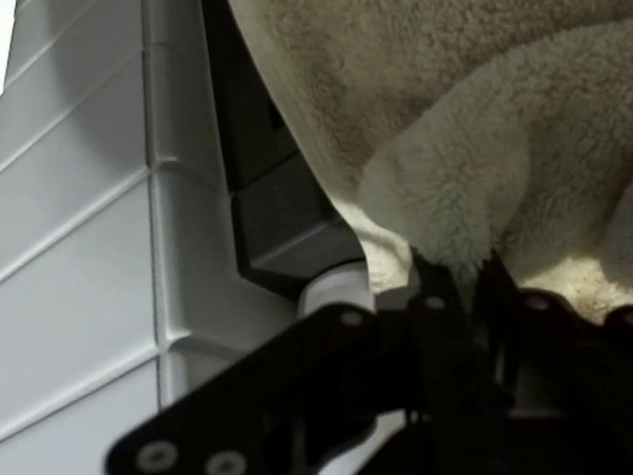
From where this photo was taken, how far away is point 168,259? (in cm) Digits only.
21.0

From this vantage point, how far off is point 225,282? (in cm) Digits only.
22.2

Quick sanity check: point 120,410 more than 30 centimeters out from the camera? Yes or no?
No

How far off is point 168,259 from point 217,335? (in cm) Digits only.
3.1

